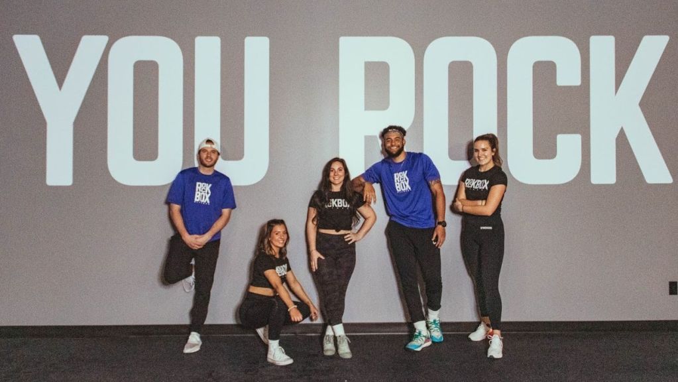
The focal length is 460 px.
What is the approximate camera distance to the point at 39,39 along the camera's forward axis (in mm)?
3717

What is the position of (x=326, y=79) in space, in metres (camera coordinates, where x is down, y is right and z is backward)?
(-0.90, -0.10, -3.74)

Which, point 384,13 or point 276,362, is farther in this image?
point 384,13

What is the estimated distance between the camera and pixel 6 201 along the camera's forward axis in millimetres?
3676

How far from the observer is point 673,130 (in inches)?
147

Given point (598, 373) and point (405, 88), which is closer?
point (598, 373)

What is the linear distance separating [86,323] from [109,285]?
1.14 ft

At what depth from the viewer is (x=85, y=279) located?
368cm

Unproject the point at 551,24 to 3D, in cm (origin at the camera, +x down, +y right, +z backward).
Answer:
(-135, 173, -377)

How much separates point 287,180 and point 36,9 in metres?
2.45

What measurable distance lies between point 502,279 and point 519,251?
269 mm

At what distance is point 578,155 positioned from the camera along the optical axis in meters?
3.73

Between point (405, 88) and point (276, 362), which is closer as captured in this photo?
point (276, 362)

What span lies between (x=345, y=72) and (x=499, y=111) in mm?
1284

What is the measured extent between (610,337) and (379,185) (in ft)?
6.98

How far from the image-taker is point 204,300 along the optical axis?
3322 mm

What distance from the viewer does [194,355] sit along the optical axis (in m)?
3.20

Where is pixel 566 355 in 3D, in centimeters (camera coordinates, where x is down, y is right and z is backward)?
(112, 155, -315)

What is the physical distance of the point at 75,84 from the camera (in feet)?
12.2

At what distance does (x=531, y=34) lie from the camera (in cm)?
376

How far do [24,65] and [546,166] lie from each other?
168 inches
